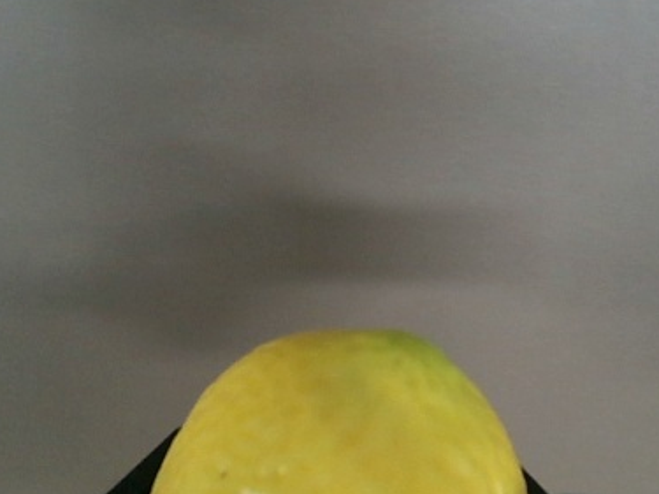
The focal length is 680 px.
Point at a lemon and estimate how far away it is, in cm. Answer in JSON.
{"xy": [341, 473], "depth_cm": 10.3}
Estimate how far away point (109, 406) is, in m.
0.298
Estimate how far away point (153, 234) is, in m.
0.271
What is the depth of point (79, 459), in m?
0.307
